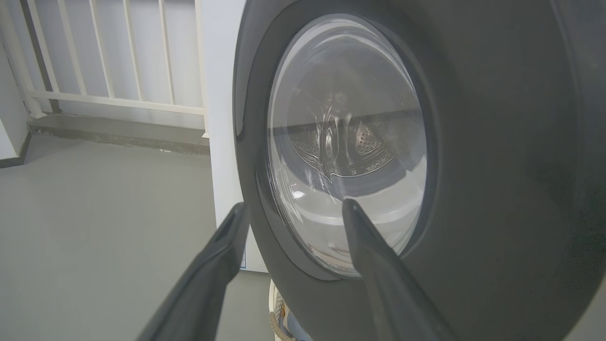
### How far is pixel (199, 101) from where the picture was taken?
~1.26 m

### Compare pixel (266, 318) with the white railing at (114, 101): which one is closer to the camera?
Pixel (266, 318)

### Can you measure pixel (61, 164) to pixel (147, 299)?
~1.02 m

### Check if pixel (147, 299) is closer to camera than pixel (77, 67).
Yes

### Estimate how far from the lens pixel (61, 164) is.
~1.10 m

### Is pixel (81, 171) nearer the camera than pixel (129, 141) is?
Yes

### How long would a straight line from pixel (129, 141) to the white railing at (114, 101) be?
~0.23 m

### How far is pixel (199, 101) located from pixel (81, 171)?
~0.64 m

